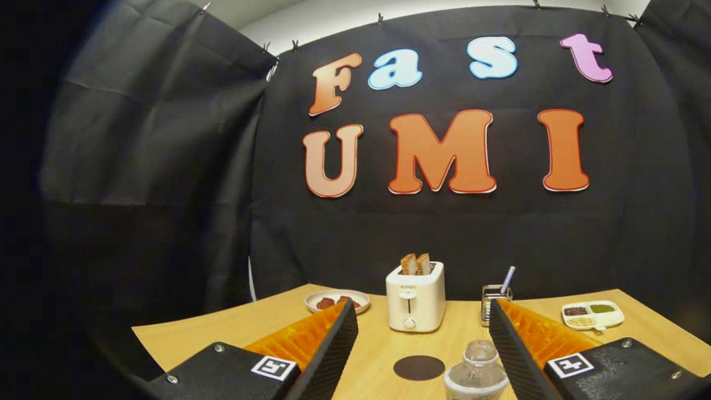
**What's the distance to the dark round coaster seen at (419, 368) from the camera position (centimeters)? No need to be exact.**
32 cm

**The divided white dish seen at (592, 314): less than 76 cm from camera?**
yes

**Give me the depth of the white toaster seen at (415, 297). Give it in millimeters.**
490 mm

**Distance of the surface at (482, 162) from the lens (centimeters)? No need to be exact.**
69 cm

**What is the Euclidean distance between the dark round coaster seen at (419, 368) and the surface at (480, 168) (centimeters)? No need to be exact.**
61 cm

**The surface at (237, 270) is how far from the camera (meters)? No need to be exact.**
1.03 m

